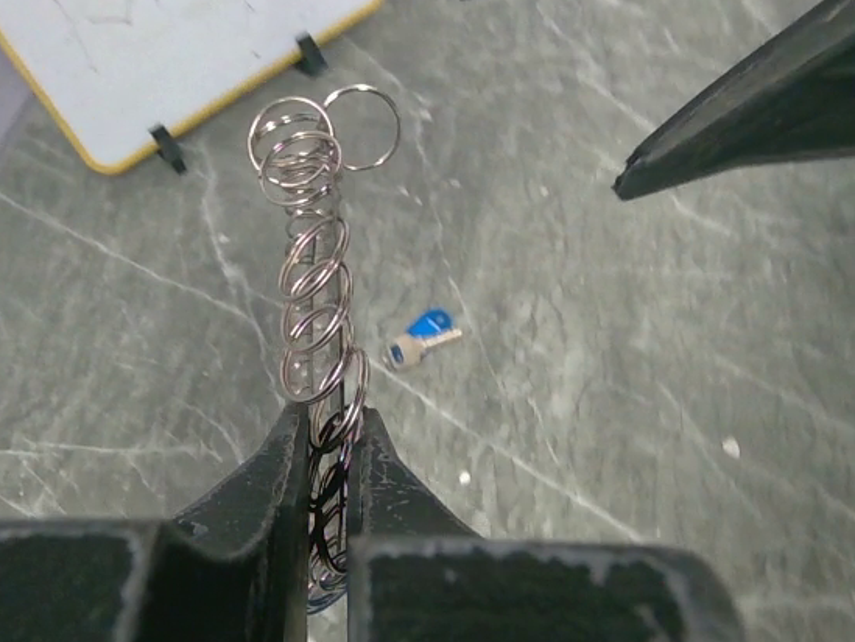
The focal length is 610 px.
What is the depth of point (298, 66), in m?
0.550
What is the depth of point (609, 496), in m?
0.364
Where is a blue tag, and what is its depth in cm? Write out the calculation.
Pixel: (433, 321)
Endpoints: (409, 334), (448, 314)
Size in pixels = √((448 − 409)² + (334 − 314)²) = 44 px
True size ≈ 3.1 cm
Depth = focal length × true size / size in pixels = 610 × 3.1 / 44 = 43.0 cm
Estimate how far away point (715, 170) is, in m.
0.124
